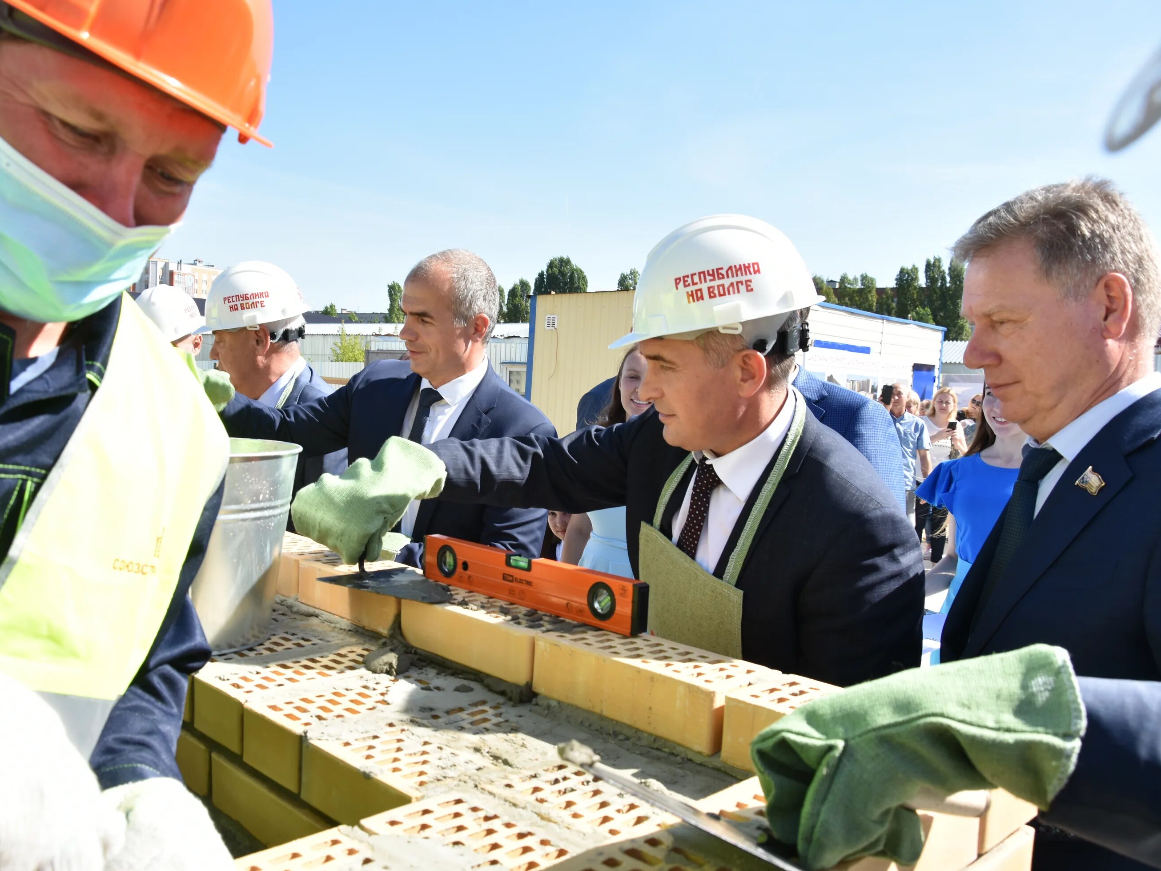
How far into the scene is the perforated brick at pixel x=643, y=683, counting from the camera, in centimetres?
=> It's about 104 centimetres away.
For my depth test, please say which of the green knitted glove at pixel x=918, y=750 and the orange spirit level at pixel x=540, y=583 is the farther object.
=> The orange spirit level, I'd say.
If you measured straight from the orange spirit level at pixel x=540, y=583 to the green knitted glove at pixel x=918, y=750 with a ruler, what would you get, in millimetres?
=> About 560 millimetres, straight-line.
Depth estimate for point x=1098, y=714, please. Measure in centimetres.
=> The camera is 73 centimetres from point x=1098, y=714.
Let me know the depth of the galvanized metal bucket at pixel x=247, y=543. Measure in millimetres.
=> 1210 millimetres from the camera.
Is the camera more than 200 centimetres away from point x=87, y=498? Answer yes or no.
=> no
